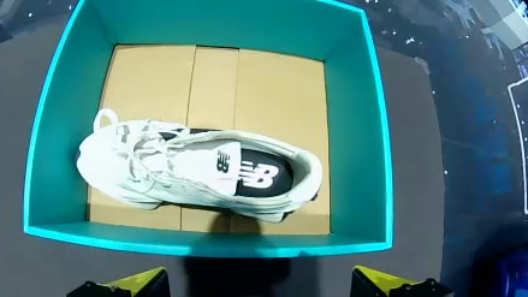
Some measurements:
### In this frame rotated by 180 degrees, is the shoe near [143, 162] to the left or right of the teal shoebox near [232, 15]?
right

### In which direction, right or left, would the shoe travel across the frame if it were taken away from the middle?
left

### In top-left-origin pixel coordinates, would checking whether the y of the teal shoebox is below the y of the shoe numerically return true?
yes

